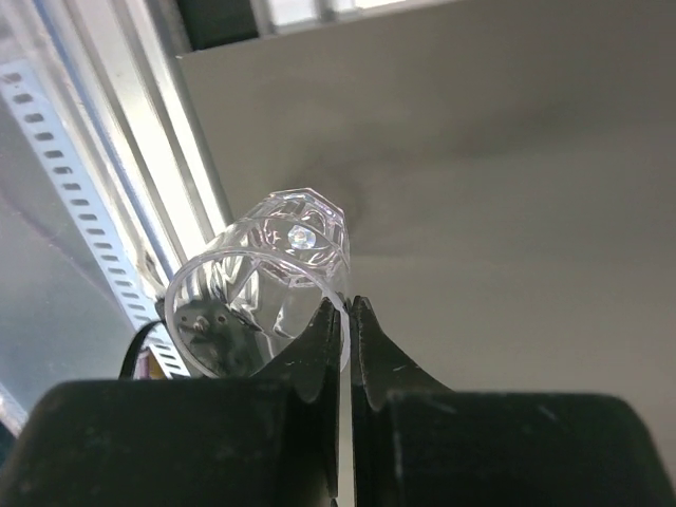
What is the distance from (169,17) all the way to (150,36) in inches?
0.48

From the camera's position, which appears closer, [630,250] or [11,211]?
[630,250]

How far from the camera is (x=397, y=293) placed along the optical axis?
0.212 metres

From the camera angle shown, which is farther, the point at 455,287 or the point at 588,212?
the point at 455,287

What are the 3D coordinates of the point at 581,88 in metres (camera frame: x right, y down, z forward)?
(0.079, -0.055, 0.136)

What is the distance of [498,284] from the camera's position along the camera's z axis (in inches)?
7.37

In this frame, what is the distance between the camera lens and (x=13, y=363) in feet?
1.560

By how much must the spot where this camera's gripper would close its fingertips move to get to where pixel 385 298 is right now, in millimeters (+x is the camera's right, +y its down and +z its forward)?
(21, 4, 68)

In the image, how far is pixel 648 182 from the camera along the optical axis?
14.3 cm

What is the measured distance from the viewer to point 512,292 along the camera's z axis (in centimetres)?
18.6

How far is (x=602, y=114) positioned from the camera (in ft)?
0.452

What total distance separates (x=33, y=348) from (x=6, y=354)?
0.070m

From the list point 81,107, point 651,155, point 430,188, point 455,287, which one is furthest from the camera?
point 81,107

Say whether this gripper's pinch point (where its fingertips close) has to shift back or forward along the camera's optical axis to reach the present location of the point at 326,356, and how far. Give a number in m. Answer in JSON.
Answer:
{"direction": "back", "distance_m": 0.058}

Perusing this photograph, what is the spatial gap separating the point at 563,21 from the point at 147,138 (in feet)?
0.643

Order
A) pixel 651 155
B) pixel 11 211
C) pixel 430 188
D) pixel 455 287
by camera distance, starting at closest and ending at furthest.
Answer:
1. pixel 651 155
2. pixel 430 188
3. pixel 455 287
4. pixel 11 211

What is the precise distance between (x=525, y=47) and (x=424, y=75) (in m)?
0.035

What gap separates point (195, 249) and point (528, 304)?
18.8cm

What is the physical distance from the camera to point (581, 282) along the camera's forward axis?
0.563 feet

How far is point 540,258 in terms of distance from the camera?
17.3 centimetres

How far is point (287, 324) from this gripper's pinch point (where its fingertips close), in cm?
2.6

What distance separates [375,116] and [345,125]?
1.4cm

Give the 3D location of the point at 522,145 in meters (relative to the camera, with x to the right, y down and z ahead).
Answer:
(0.066, -0.040, 0.152)

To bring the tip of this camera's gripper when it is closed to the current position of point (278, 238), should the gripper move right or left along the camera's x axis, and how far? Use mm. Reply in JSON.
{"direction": "left", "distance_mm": 23}

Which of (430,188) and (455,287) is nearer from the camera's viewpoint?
(430,188)

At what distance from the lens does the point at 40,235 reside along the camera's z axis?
1.011 feet

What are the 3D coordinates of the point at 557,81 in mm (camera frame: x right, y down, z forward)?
(72, -58, 138)
